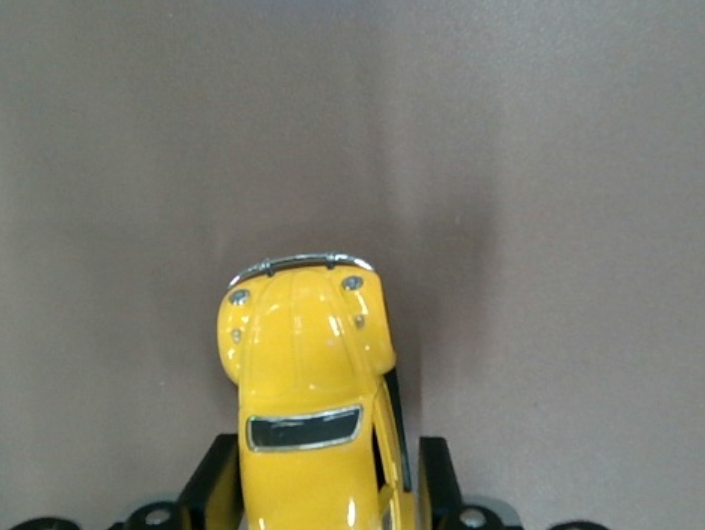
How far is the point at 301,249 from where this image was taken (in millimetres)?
170

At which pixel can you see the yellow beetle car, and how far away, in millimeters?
[319,451], 140 millimeters

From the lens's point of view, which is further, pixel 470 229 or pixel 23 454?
pixel 23 454

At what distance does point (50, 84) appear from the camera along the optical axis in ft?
0.558

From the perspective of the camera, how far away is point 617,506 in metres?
0.173

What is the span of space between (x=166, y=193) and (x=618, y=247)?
0.432 ft

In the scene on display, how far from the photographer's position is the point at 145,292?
0.176 m

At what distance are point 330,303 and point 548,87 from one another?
8.5 cm

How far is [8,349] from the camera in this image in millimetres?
183

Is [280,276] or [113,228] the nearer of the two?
[280,276]

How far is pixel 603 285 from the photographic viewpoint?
164 mm

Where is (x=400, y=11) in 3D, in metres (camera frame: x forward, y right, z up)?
(0.158, 0.013, 0.070)

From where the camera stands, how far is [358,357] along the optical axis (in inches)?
5.62

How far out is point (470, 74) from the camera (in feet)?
0.522

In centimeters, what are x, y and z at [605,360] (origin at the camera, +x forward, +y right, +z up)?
(16.7, 7.4, -2.8)

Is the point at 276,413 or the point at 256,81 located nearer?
the point at 276,413

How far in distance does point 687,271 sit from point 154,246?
0.509 feet

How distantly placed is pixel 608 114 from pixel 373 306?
8.5 centimetres
